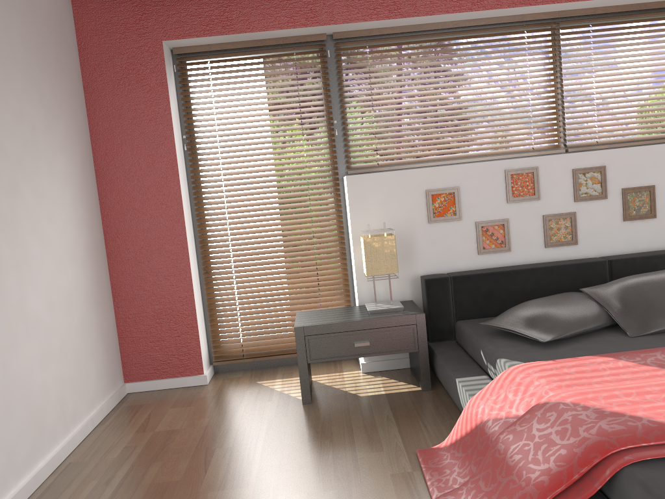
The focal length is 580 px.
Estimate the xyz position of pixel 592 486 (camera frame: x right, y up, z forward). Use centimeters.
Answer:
(70, -64, 154)

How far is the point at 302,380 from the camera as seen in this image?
10.1 feet

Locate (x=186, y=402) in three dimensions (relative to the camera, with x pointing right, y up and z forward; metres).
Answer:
(-0.84, -0.88, 3.31)

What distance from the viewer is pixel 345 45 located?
3.67 meters

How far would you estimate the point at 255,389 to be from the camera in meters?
3.41

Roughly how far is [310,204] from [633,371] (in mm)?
2190

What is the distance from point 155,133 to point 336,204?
1.20 m

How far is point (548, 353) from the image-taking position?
255 cm

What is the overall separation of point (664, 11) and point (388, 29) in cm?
179

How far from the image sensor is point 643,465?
1520 millimetres

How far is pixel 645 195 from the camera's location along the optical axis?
11.4ft

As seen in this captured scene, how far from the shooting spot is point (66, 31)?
327 cm

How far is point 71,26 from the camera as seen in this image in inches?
132

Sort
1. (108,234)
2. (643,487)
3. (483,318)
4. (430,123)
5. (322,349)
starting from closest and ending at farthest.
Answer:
(643,487) → (322,349) → (483,318) → (108,234) → (430,123)

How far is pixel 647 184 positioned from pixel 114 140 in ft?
10.6

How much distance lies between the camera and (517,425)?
1.94 meters

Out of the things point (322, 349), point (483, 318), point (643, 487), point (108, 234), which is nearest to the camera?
point (643, 487)

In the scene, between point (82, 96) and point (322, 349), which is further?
point (82, 96)

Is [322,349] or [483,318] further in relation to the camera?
[483,318]

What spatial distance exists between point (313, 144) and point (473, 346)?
161cm

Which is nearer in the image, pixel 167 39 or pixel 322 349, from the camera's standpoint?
pixel 322 349

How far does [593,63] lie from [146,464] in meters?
3.49

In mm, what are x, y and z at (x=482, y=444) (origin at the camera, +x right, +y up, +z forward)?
(543, -705, 2088)
